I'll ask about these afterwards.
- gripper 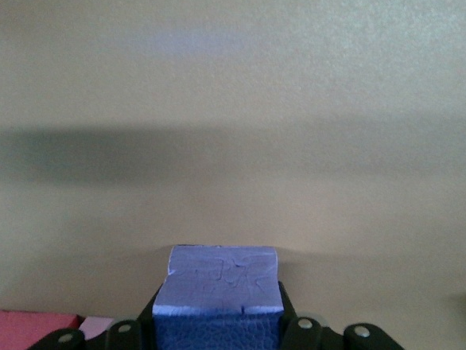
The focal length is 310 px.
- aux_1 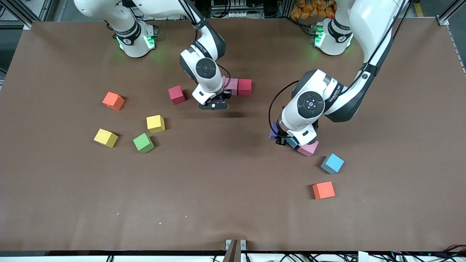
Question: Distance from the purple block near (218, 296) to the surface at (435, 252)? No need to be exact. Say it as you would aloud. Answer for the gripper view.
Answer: one hundred twenty-nine millimetres

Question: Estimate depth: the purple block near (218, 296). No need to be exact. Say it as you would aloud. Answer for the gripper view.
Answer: one hundred twenty-three millimetres

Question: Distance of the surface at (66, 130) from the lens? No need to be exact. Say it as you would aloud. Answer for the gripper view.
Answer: one hundred sixty-two millimetres

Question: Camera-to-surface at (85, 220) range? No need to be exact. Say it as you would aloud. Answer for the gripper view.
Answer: one hundred seventy-six millimetres

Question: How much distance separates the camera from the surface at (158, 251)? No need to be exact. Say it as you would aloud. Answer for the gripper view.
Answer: one hundred seventy-eight millimetres

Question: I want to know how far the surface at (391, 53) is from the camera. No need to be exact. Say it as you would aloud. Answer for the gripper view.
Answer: one hundred forty-two millimetres

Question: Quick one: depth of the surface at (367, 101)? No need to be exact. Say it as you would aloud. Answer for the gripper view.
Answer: one hundred forty-eight millimetres

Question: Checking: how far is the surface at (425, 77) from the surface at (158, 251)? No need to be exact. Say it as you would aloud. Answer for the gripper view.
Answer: one hundred sixty-six millimetres

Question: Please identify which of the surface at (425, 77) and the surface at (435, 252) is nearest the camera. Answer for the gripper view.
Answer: the surface at (425, 77)

